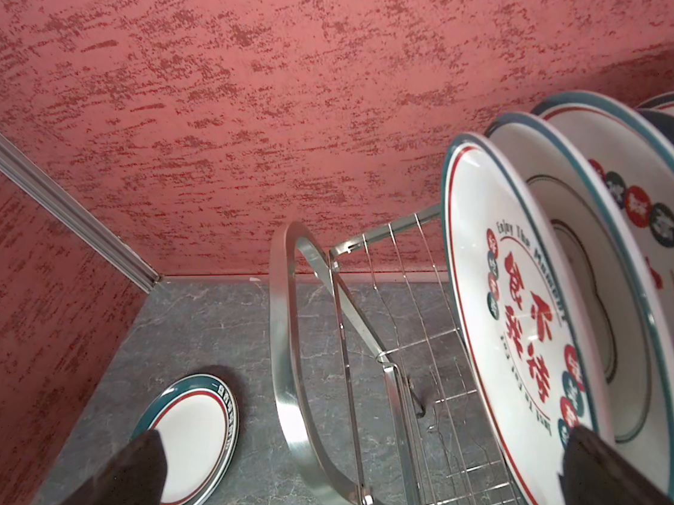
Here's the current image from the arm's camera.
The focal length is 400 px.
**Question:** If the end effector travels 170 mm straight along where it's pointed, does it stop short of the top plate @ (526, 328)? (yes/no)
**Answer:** No.

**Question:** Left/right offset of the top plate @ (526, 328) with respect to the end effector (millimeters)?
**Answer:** Right 91 mm.

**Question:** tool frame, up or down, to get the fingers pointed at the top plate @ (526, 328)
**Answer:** Down.

